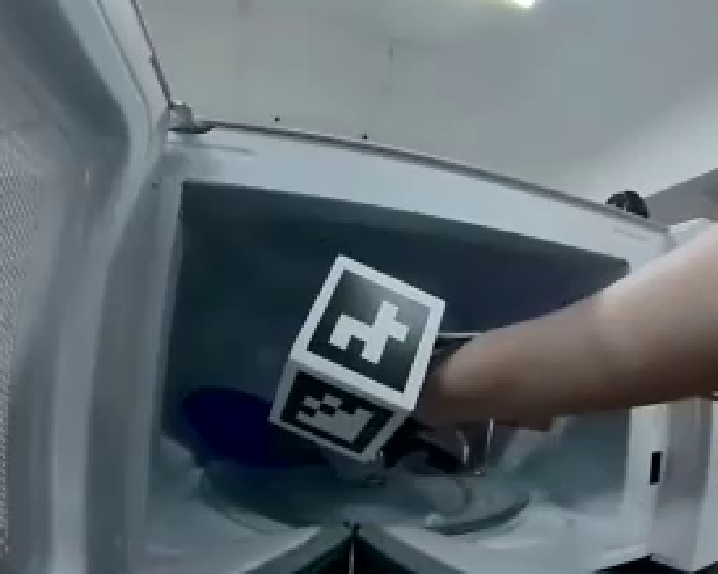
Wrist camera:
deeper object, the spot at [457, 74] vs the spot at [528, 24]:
the spot at [457, 74]
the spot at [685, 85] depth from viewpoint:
2.05 m
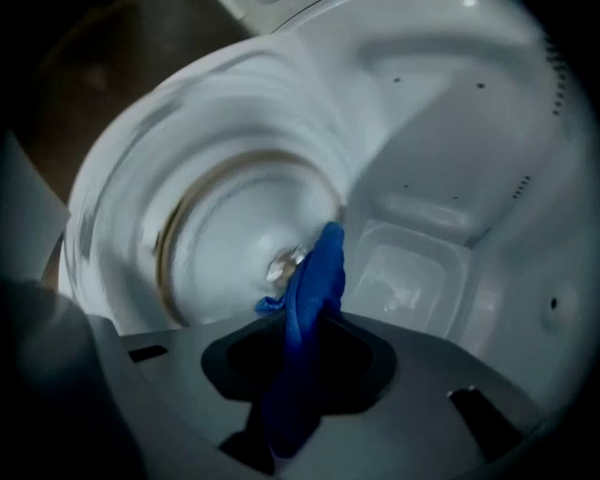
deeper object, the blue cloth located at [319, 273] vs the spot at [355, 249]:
the spot at [355, 249]
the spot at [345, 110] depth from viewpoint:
0.10 m
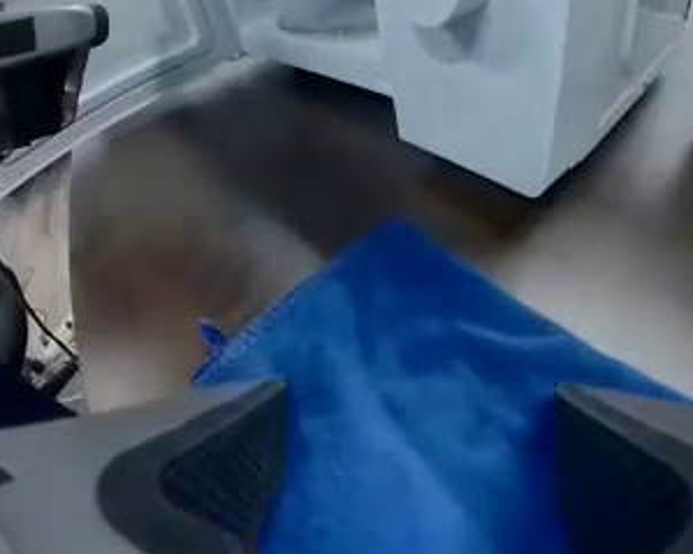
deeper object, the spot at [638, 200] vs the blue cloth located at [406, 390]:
the spot at [638, 200]
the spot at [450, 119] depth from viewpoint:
0.15 m
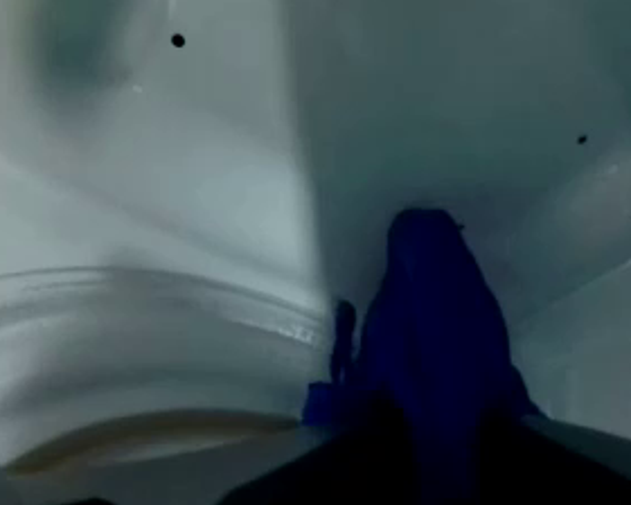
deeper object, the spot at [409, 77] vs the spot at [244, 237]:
the spot at [244, 237]
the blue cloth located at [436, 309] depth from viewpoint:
0.10 m
